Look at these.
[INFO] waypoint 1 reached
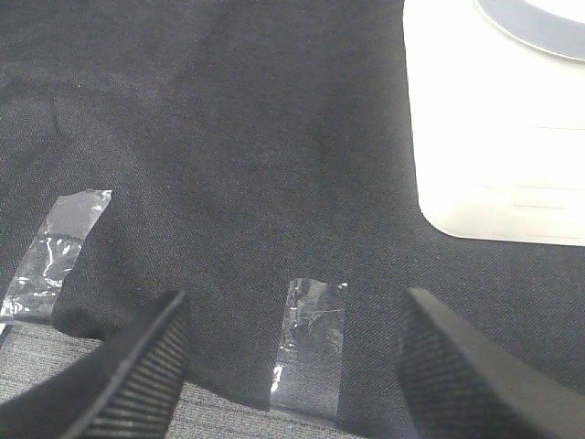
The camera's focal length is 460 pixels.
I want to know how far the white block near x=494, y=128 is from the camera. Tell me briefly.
About 27.5cm.
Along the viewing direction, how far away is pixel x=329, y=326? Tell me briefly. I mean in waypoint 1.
Approximately 32.5cm.
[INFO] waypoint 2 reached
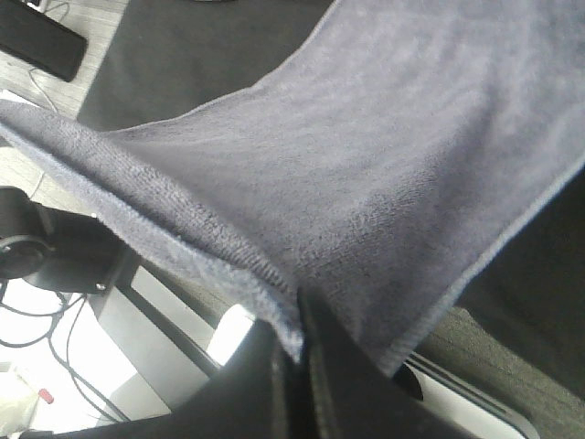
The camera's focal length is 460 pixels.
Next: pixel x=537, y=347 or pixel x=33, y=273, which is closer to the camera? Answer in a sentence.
Pixel x=537, y=347 is nearer.
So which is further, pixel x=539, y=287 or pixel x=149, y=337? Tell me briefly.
Looks like pixel x=149, y=337.
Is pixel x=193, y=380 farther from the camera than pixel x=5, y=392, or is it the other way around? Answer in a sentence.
I think pixel x=5, y=392.
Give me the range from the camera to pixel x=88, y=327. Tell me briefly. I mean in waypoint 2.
Looks like 62.4cm.
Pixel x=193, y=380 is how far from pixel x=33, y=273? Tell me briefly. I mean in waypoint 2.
Just about 21.7cm.
